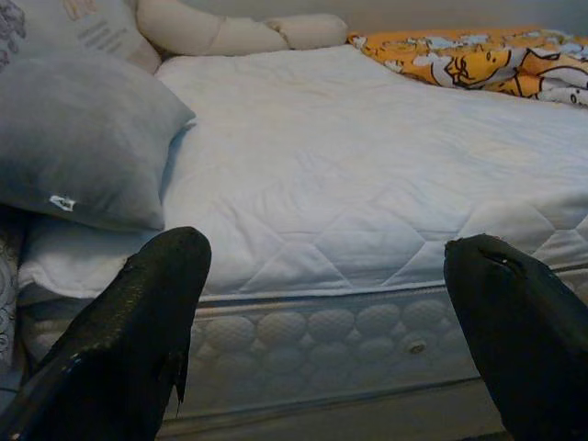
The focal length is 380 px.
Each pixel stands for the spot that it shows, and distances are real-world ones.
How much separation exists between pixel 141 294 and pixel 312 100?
0.865 m

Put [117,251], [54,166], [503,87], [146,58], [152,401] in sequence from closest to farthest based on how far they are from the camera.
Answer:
[152,401] < [54,166] < [117,251] < [503,87] < [146,58]

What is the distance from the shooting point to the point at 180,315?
8.1 centimetres

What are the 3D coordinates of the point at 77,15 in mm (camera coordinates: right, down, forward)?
(-465, -439, 790)

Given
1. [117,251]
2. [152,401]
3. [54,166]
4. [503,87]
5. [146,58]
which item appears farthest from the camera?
[146,58]

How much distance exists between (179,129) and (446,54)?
910mm

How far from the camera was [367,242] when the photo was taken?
0.488 metres

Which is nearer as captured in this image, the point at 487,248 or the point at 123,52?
the point at 487,248

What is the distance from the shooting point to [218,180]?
56.2 centimetres

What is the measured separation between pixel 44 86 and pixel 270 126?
0.400 meters

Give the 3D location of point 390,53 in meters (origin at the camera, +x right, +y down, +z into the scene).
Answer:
(0.302, -0.543, 1.204)

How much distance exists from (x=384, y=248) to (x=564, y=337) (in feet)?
1.421

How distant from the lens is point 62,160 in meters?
0.392

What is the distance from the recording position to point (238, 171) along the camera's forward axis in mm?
588

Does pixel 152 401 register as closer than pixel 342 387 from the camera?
Yes

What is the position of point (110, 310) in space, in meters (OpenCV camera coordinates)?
(-0.031, 0.015, 0.063)

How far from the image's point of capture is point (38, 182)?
0.388 metres

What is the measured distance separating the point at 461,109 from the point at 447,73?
164mm

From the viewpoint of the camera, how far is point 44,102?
0.415m

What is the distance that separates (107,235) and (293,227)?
231mm

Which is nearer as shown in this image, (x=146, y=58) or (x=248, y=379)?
(x=248, y=379)

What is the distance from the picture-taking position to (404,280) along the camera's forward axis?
1.621 feet

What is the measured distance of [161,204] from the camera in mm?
512
